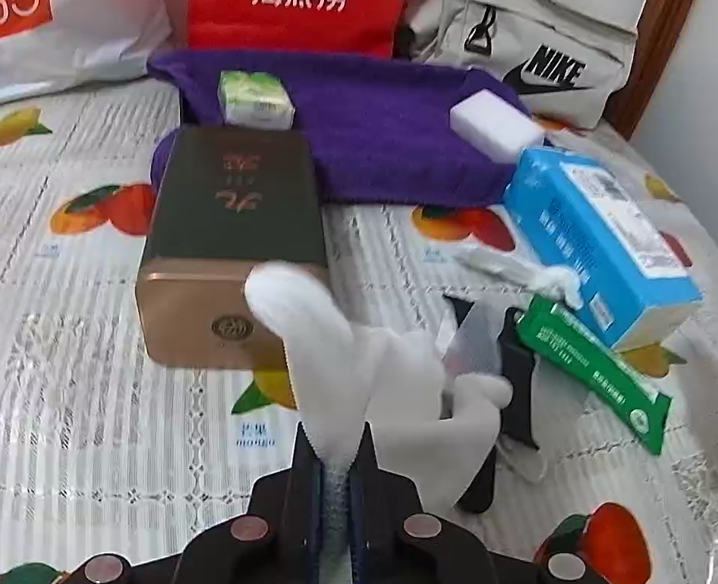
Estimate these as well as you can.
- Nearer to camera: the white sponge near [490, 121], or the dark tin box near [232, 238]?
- the dark tin box
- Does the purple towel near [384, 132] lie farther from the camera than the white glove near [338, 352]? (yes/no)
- yes
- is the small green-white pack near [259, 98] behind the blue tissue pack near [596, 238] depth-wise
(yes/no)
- yes
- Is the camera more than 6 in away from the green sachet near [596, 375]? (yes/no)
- yes
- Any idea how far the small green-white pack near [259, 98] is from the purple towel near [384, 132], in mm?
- roughly 118 mm
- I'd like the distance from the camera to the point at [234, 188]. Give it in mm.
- roughly 208 mm
